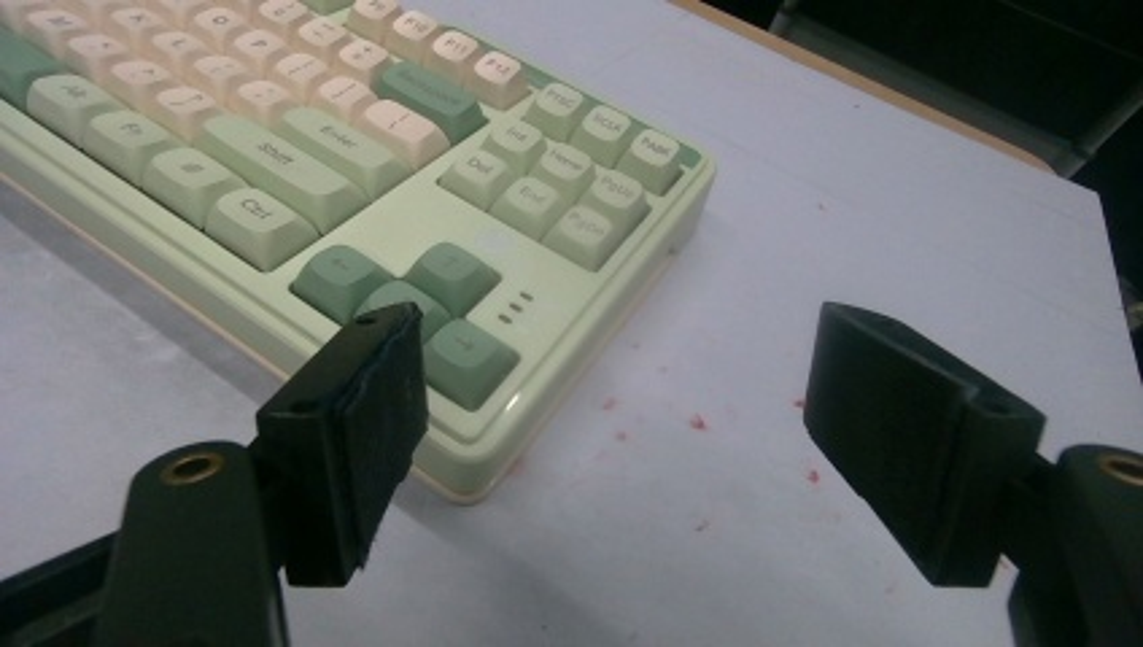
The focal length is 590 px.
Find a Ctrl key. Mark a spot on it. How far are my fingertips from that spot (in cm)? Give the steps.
Where the fingertips would meet: at (616, 357), depth ~ 11.2 cm
Ctrl key: at (254, 225), depth ~ 14.7 cm
Ahead = object depth - fingertip depth = 14.7 - 11.2 = 3.5 cm
Right of the fingertips ~ -8.8 cm
Down from the fingertips ~ -3.1 cm
Total distance = sqrt(ahead**2 + right**2 + down**2) = sqrt(3.5**2 + (-8.8)**2 + (-3.1)**2) = 10.0 cm
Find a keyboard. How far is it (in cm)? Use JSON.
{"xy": [316, 157], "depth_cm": 17.3}
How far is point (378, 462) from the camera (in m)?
0.079
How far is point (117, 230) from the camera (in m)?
0.151
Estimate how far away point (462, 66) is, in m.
0.210
